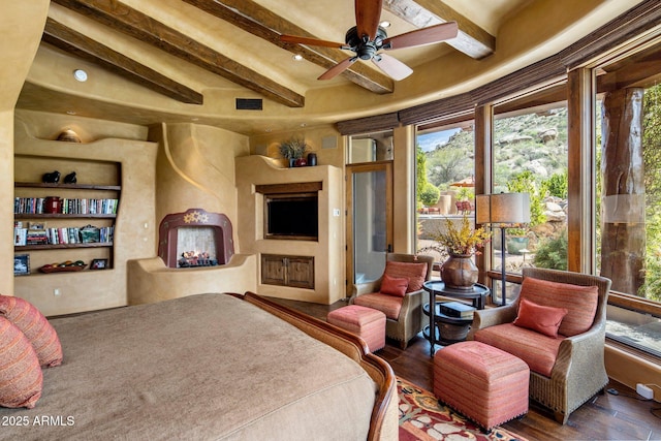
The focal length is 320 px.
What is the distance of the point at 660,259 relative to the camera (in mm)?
2516

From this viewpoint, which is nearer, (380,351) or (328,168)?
(380,351)

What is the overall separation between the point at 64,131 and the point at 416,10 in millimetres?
5265

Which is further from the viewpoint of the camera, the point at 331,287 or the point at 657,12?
the point at 331,287

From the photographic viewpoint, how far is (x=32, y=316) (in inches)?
58.7

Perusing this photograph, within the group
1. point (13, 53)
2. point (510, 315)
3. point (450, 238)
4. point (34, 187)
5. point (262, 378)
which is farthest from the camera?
point (34, 187)

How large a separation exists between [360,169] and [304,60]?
187cm

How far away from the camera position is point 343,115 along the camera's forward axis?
5.04m

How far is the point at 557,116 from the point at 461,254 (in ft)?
5.82

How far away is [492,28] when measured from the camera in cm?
340

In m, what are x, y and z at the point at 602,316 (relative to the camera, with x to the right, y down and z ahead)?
(2.08, 0.73, 2.43)

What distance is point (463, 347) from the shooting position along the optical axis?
2406 millimetres

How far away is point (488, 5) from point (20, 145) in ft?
20.1

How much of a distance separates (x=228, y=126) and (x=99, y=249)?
2.93 m

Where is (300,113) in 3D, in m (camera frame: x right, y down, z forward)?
(-0.50, -1.75, 5.17)

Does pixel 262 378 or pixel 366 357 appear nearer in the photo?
pixel 262 378

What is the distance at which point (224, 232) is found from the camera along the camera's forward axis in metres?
5.76

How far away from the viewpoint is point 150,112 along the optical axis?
4840 millimetres

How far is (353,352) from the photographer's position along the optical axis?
1668 mm

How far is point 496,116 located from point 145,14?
4.18 metres

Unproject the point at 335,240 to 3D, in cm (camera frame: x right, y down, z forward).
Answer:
(8, 33, 533)

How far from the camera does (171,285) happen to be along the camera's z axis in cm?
495

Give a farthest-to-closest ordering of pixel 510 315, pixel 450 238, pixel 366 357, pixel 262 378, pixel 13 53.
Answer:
pixel 450 238
pixel 510 315
pixel 13 53
pixel 366 357
pixel 262 378
